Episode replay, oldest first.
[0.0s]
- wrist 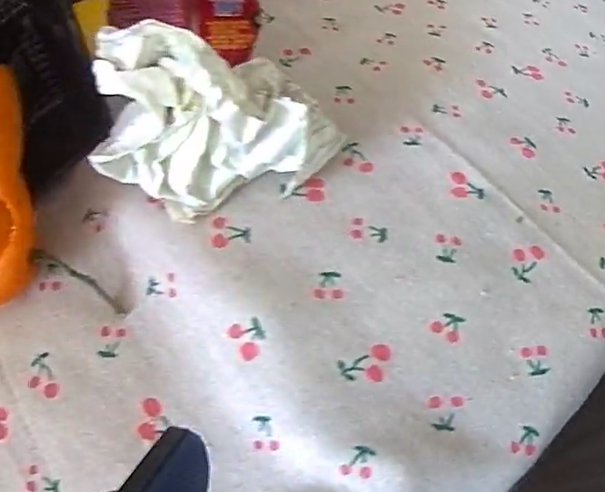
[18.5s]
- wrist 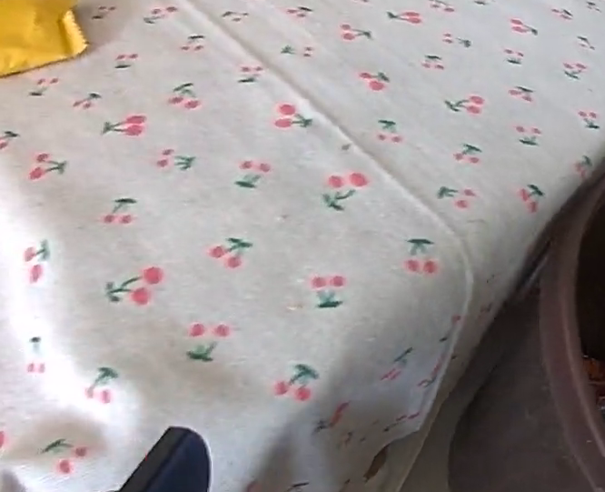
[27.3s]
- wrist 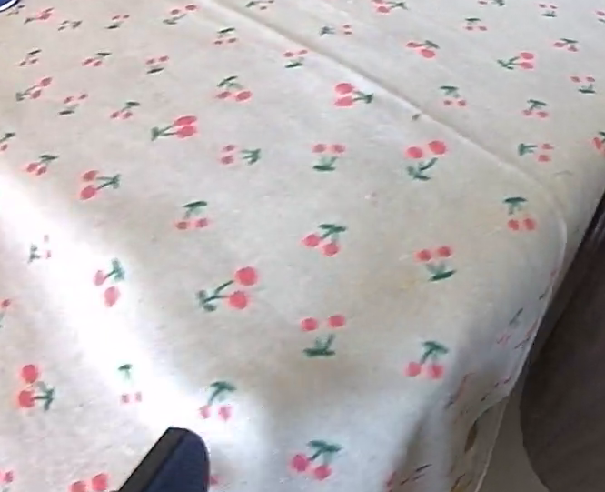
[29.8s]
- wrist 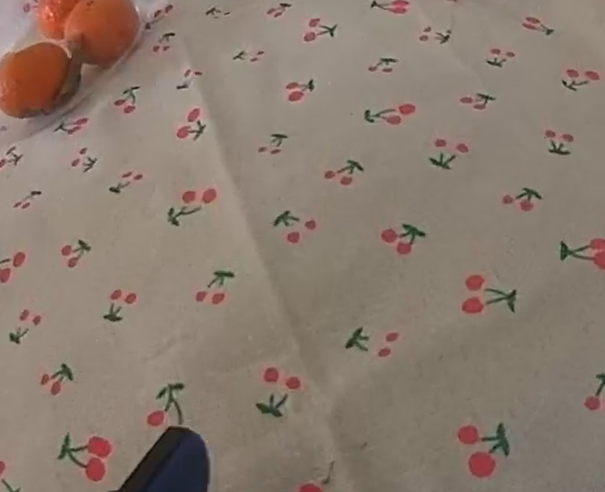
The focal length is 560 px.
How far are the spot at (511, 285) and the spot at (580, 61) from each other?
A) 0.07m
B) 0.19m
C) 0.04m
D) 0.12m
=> D
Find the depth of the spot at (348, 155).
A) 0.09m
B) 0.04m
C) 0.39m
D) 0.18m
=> D
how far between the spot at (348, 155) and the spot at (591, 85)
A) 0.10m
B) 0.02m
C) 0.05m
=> A
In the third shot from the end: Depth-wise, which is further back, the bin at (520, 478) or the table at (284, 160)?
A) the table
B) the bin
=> B
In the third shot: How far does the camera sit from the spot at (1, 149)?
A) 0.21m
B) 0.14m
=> A
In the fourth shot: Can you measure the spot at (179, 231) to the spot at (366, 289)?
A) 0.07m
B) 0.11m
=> A
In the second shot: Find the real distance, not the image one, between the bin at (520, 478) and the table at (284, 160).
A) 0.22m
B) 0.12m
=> A
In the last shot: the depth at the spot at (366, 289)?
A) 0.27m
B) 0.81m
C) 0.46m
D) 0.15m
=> D
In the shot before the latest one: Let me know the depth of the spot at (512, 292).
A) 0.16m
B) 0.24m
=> A
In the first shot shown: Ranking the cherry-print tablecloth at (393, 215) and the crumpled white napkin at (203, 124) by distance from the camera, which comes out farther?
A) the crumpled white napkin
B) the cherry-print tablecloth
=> B
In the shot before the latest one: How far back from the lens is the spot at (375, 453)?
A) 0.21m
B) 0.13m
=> B
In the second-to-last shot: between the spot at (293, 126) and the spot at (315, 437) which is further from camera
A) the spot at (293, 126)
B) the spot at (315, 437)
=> A
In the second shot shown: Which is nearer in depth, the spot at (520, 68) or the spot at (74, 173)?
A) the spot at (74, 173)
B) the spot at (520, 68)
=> A
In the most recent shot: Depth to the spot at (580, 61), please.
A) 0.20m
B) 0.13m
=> A
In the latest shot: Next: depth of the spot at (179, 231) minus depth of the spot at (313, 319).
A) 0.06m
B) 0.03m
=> B
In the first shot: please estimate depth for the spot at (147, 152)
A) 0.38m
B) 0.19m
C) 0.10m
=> B
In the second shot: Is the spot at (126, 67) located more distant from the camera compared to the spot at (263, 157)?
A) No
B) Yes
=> B
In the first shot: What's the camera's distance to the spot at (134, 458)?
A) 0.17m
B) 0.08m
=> A
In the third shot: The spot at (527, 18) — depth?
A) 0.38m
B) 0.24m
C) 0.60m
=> B
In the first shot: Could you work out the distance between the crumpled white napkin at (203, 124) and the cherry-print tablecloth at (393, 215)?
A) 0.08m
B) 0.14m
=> A
